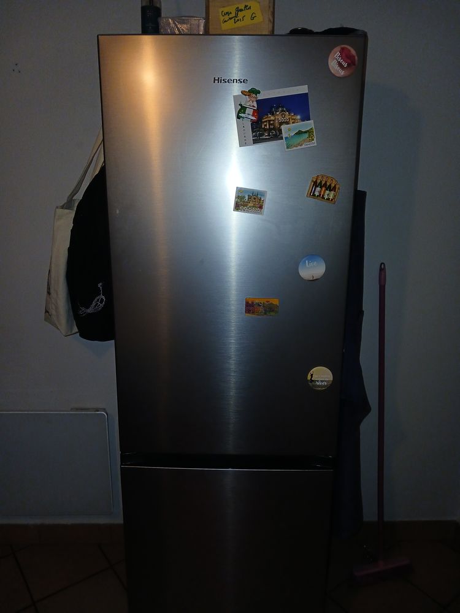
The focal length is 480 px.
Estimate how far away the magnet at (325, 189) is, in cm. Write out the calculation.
Edges: (309, 184), (339, 192)
Physical span ~ 6.8 cm
Span in pixels = sqrt((339 - 309)**2 + (192 - 184)**2) = 31 px
Depth = focal length * physical span / span in pixels = 480 * 6.8 / 31 = 105.3 cm
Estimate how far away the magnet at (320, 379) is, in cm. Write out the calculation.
Edges: (306, 378), (333, 378)
Physical span ~ 6.4 cm
Span in pixels = 333 - 306 = 27 px
Depth = focal length * physical span / span in pixels = 480 * 6.4 / 27 = 113.8 cm
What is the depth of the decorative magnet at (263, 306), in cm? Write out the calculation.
Edges: (244, 307), (279, 307)
Physical span ~ 8.1 cm
Span in pixels = 279 - 244 = 35 px
Depth = focal length * physical span / span in pixels = 480 * 8.1 / 35 = 111.1 cm
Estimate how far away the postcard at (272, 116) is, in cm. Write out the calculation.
Edges: (235, 116), (310, 116)
Physical span ~ 16.1 cm
Span in pixels = 310 - 235 = 75 px
Depth = focal length * physical span / span in pixels = 480 * 16.1 / 75 = 103.0 cm
